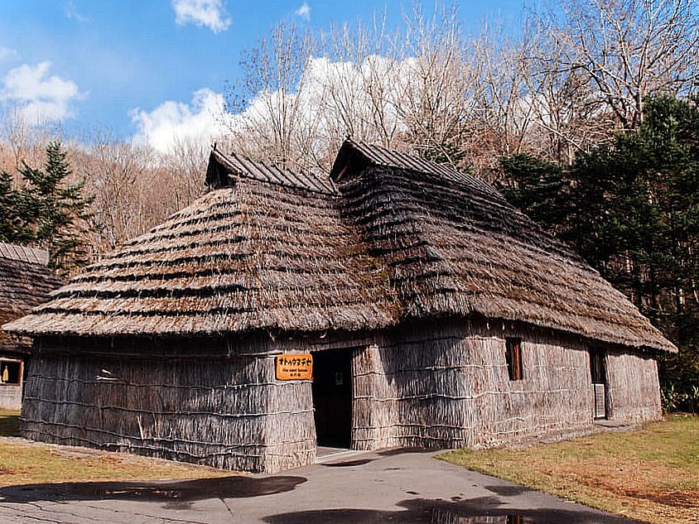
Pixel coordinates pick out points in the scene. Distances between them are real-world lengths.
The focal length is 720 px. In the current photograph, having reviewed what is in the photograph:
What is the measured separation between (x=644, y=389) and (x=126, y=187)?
106 ft

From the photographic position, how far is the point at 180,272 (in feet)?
44.8

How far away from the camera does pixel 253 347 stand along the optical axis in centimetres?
1178

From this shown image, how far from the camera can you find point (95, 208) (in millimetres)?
44214

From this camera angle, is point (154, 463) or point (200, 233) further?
point (200, 233)

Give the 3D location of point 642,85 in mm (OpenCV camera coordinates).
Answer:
(12760, -7688, 31366)

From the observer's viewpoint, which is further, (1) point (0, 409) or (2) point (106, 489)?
(1) point (0, 409)

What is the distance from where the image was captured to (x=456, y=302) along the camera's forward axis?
1318 centimetres

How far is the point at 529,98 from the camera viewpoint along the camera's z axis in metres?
35.5

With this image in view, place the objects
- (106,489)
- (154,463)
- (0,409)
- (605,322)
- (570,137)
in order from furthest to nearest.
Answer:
(570,137) → (0,409) → (605,322) → (154,463) → (106,489)

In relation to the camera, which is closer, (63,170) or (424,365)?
(424,365)

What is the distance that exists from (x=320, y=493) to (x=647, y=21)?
2865 cm

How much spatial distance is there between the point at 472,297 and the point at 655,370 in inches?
447

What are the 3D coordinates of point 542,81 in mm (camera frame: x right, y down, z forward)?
(9363, -8741, 34829)

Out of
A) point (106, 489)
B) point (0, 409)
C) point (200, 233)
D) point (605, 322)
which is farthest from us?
point (0, 409)

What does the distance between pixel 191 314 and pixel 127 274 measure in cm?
316

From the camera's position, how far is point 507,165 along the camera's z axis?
1137 inches

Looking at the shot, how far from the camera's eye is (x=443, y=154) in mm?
34199

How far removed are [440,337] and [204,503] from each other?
616 cm

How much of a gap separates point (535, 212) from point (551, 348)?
13.3 metres

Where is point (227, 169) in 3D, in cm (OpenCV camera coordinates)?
(-281, -214, 1653)

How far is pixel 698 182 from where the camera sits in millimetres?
24619

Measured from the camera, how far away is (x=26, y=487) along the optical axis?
9711 mm
